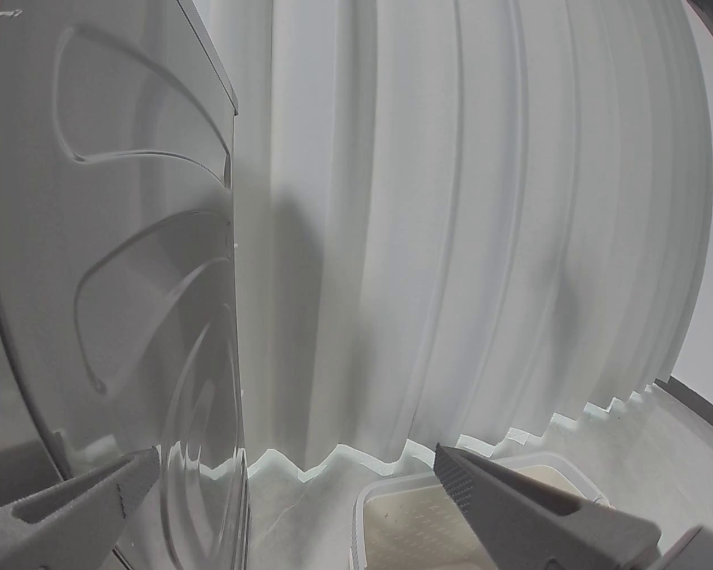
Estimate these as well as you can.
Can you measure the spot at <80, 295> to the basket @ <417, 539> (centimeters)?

Roughly 60.5 centimeters in a straight line.

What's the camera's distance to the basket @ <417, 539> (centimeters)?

Estimated at 41.8 centimeters.

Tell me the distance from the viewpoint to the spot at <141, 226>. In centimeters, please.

Looks like 10.8 centimeters.

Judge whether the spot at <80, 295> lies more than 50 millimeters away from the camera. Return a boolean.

True

